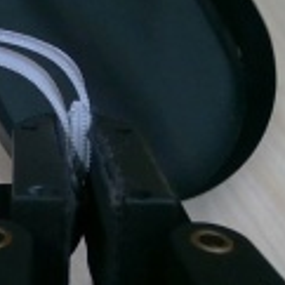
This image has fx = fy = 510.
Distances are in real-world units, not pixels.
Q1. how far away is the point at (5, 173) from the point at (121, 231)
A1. From the point at (121, 231) to the point at (5, 173) it is 19.5cm.

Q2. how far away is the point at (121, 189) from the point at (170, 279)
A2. From the point at (170, 279) to the point at (121, 189) it is 1.5cm.

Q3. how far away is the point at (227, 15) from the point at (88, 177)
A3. From the point at (88, 177) to the point at (227, 15) it is 23.7cm.

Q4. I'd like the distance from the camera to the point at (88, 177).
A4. The point at (88, 177) has a depth from the camera of 9.8cm.

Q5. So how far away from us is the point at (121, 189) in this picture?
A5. The point at (121, 189) has a depth from the camera of 7.8cm.

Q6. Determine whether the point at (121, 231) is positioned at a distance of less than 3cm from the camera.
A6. nope

